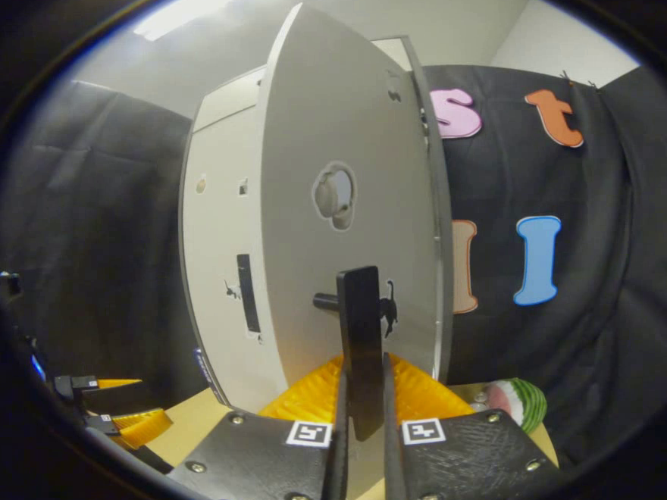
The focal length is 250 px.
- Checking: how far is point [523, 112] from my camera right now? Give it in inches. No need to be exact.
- Depth: 19 inches.
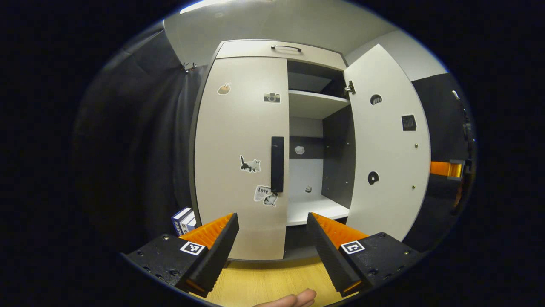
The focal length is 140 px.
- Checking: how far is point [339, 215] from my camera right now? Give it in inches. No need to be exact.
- Depth: 15 inches.
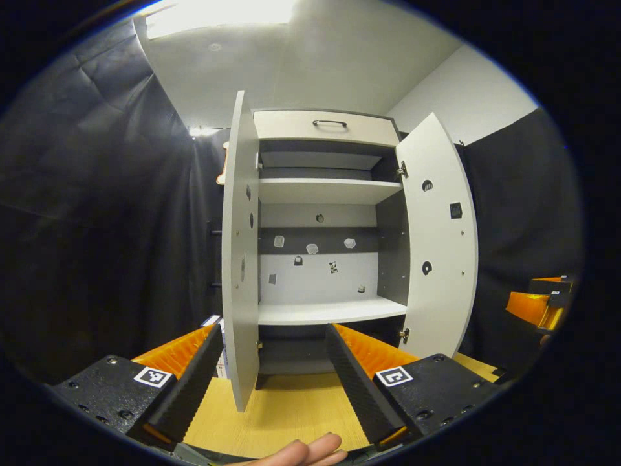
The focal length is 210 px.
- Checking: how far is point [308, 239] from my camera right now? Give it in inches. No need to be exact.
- Depth: 33 inches.
